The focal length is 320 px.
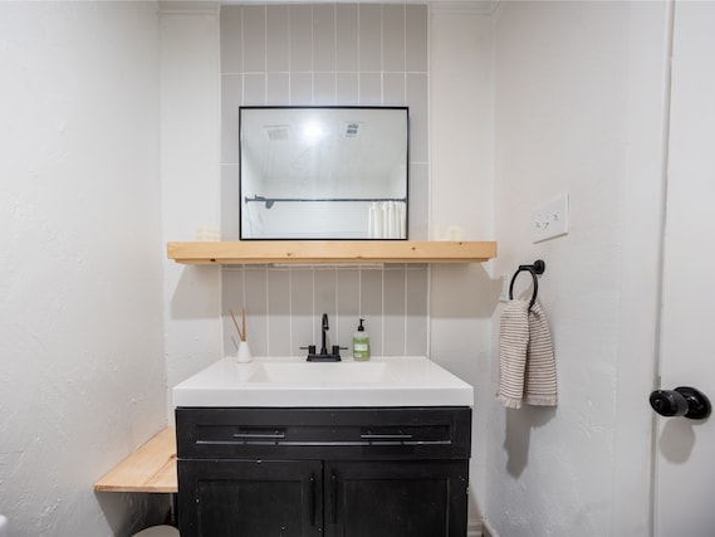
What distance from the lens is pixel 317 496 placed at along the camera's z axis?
0.95 metres

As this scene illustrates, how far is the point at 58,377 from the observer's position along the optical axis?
84 centimetres

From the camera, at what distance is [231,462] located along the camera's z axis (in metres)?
0.93

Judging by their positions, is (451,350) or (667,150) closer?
(667,150)

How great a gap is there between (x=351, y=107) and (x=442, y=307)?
949mm

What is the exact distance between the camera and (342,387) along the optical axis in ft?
3.15

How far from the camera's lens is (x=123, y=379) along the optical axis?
1.09 m

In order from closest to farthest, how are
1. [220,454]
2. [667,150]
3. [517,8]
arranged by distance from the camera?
[667,150], [220,454], [517,8]

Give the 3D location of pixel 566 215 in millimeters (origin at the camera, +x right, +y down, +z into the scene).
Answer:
(585, -149, 945)

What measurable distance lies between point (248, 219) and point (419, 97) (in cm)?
91

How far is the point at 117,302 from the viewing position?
1068 mm

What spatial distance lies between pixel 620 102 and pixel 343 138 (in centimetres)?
90

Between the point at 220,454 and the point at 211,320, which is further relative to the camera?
the point at 211,320

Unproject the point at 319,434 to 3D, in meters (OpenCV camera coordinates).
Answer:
(-0.12, 0.49, 0.95)

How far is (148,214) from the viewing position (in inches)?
49.6

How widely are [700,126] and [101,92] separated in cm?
156

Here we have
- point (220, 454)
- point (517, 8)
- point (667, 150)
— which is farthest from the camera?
point (517, 8)

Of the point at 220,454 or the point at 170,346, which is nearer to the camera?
the point at 220,454

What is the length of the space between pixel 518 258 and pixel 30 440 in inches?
61.3

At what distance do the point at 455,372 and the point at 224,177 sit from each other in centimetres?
132

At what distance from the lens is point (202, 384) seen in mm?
976

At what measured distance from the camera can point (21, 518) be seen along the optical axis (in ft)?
2.42

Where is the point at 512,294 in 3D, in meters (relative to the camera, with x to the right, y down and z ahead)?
(0.52, 0.09, 1.14)
